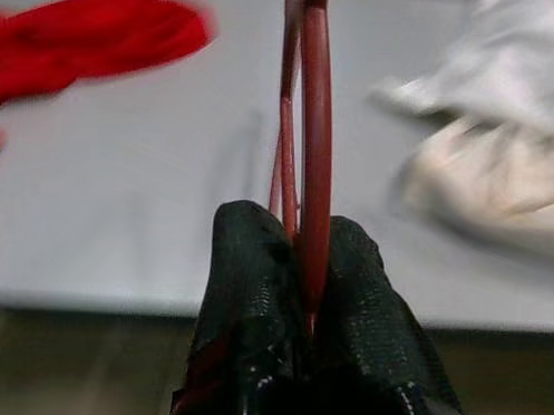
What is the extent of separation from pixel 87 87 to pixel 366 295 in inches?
15.70

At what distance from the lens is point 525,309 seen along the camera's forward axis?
203 mm

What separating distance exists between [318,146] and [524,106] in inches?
10.84

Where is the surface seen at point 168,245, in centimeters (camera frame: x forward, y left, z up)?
(24.4, 5.9, -2.1)

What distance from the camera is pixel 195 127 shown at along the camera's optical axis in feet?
1.12

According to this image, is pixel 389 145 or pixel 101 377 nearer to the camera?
pixel 389 145

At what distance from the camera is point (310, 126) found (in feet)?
0.21

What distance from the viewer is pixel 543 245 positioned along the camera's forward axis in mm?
223

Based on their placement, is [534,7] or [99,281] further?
[534,7]

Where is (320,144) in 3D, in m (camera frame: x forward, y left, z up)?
(0.064, -0.006, 0.009)

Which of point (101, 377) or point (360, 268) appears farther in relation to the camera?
point (101, 377)

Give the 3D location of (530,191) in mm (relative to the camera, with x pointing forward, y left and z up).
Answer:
(251, -140, 9)

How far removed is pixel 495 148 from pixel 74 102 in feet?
1.08

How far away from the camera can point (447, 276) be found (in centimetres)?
21.8

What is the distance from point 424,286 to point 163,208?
0.500 feet

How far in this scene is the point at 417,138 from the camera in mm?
315

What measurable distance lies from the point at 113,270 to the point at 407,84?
0.26m

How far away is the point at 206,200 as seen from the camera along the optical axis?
0.892ft

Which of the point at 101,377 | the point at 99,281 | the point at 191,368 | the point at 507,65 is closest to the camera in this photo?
the point at 191,368

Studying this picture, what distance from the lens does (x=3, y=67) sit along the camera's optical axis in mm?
372

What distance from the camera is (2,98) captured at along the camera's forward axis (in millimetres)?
369

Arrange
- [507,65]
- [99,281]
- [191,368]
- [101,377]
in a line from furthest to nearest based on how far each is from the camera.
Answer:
[101,377] > [507,65] > [99,281] > [191,368]
